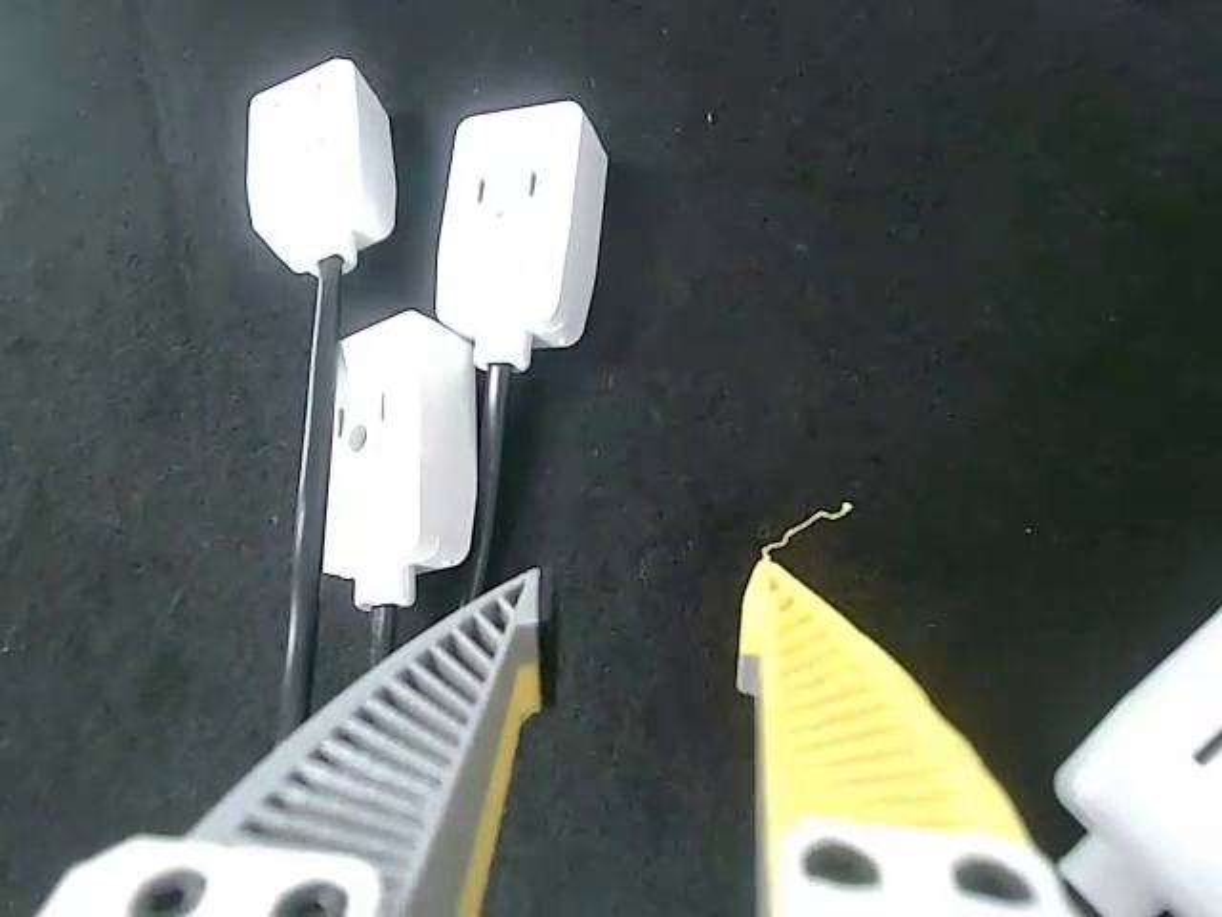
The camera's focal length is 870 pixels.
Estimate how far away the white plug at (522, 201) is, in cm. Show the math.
True span ~ 5.4 cm
Edge pixels: (507, 362), (532, 107)
Span in pixels = sqrt((532 - 507)**2 + (362 - 107)**2) = 256 px
Distance = focal length * true span / span in pixels = 870 * 5.4 / 256 = 18.4 cm
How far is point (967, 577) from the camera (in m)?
0.146
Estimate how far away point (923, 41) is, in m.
0.179
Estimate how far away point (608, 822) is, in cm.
15.2
